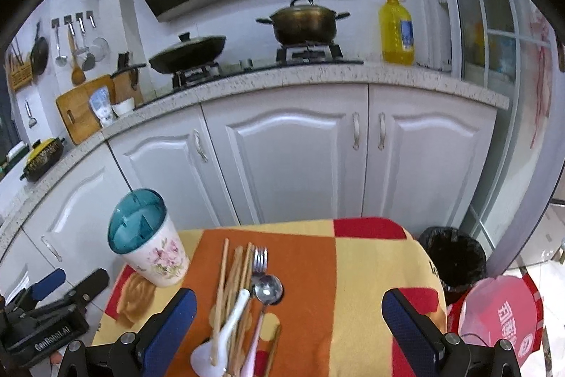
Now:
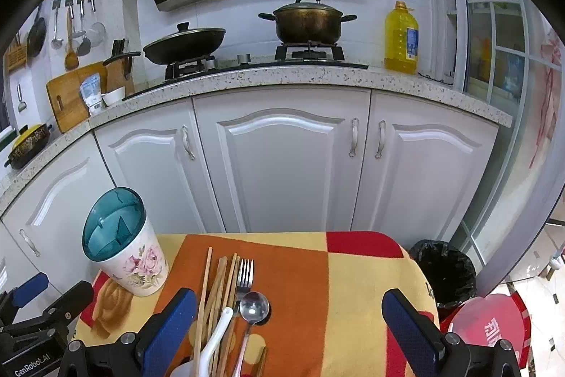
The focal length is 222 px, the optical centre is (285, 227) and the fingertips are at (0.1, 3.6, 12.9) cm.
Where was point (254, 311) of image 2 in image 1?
[269, 292]
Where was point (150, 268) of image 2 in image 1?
[172, 259]
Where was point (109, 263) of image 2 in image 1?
[134, 255]
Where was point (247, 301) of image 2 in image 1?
[262, 282]
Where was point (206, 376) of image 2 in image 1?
[225, 354]
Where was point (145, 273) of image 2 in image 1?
[168, 264]
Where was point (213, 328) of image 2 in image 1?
[231, 310]
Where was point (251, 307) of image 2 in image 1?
[265, 287]
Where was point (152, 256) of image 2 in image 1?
[173, 248]
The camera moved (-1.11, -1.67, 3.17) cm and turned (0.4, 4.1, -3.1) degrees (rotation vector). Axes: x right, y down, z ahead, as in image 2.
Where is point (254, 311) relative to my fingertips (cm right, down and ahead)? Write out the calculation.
Match in image 1: (269, 292)
Lens distortion: too large to triangulate
Estimated depth: about 27.0 cm
Right of the camera: about -3.9 cm
Down from the camera: about 10.8 cm
Offset = (right, down, depth) - fingertips = (-3.9, 10.8, 27.0) - (0.1, 3.6, 12.9) = (-4.0, 7.2, 14.1) cm
Between the fingers? no
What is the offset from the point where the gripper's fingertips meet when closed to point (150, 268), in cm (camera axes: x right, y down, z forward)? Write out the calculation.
Match in image 1: (172, 259)
Lens distortion: too large to triangulate
Estimated depth: about 28.4 cm
Right of the camera: about -20.1 cm
Down from the camera: about 6.1 cm
Offset = (right, down, depth) - fingertips = (-20.1, 6.1, 28.4) - (0.1, 3.6, 12.9) = (-20.2, 2.5, 15.5) cm
Between the fingers? no
